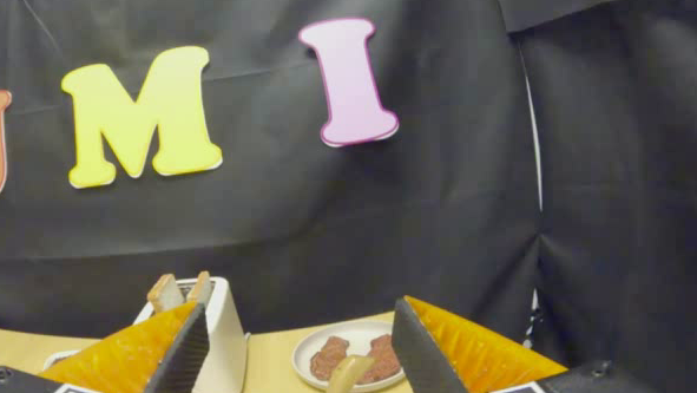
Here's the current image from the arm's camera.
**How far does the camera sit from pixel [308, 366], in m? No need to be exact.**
0.55 m

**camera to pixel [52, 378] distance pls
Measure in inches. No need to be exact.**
3 in

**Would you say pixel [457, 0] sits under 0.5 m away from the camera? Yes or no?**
no

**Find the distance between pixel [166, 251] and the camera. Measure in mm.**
731 mm

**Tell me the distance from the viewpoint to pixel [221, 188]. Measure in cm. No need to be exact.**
76 cm

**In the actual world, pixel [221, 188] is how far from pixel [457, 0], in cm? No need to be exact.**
78 cm

